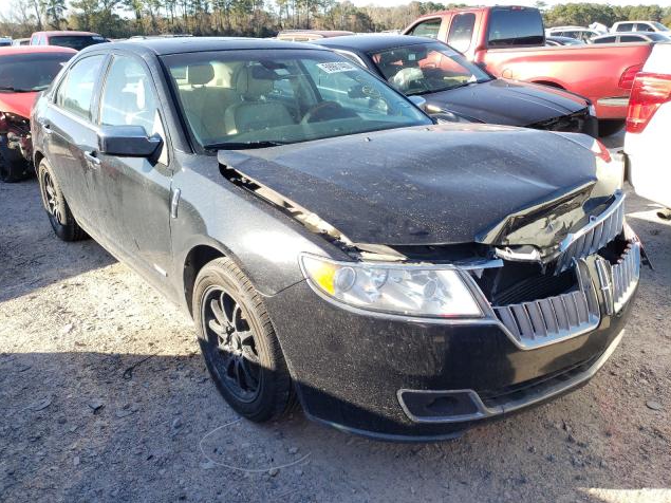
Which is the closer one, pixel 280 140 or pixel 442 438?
pixel 442 438

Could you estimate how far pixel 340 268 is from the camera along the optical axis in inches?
84.2

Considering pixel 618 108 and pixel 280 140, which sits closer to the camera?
pixel 280 140

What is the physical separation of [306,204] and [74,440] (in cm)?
157

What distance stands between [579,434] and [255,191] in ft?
5.81

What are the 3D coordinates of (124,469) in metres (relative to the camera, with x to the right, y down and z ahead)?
(-0.90, 0.93, 2.54)

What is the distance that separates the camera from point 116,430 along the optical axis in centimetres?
279

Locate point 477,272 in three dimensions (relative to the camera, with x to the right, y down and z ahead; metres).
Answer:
(0.50, 0.07, 2.13)

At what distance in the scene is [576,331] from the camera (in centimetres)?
225

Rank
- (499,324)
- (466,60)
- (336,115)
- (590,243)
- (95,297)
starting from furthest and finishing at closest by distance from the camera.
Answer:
1. (466,60)
2. (95,297)
3. (336,115)
4. (590,243)
5. (499,324)

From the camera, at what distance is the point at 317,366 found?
2262 mm

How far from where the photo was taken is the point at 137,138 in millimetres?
3005

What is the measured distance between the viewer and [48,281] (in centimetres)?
452

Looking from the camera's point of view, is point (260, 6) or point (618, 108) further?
point (260, 6)

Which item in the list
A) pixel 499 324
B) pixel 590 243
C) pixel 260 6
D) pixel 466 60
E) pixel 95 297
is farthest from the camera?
pixel 260 6

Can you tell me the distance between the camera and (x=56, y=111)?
15.0ft

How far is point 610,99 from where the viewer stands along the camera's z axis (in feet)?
25.6

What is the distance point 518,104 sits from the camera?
5994 mm

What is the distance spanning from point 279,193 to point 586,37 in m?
29.1

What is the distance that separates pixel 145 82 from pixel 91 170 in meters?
0.86

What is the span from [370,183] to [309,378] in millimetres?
825

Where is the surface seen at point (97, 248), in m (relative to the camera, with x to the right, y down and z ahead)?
(-2.04, -0.02, 5.12)

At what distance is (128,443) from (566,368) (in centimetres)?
192
